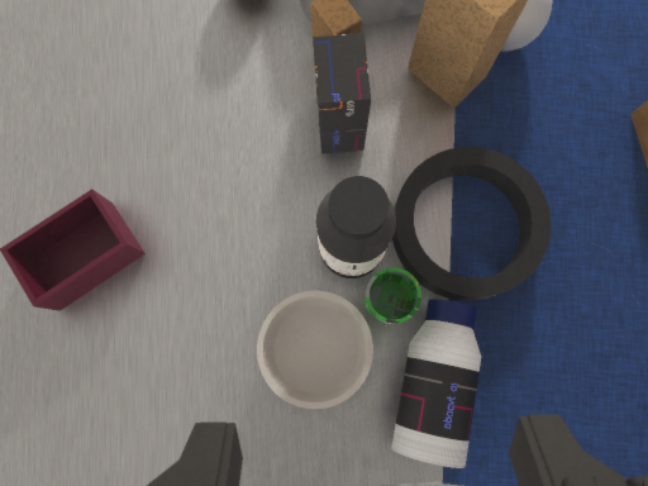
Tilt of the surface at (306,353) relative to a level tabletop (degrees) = 0 degrees
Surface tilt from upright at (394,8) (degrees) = 0 degrees
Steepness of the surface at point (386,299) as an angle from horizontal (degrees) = 0 degrees
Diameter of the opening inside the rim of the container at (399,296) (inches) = 1.2 in
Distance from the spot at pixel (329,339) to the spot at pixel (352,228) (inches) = 4.5 in
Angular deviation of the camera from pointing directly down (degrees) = 12 degrees
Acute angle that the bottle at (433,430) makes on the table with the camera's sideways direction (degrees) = 78 degrees
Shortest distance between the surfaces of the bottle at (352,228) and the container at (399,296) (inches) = 0.2 in
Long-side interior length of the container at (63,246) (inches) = 2.4 in
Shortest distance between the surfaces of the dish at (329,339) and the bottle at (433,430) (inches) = 0.8 in
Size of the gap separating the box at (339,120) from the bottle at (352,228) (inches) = 1.8 in
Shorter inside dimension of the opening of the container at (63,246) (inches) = 1.5 in
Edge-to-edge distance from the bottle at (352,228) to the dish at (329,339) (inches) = 0.6 in
